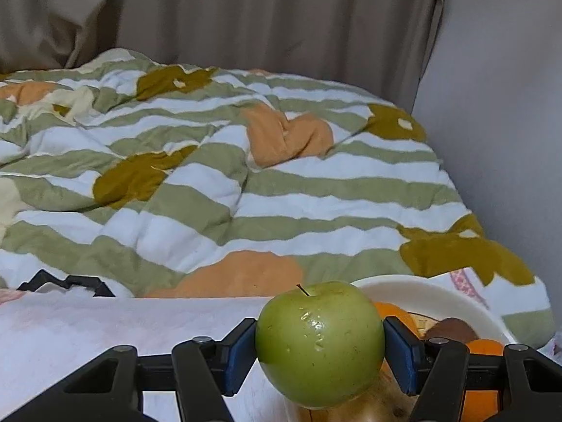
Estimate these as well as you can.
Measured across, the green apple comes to 1.9in.
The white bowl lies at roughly 11.7in from the camera.
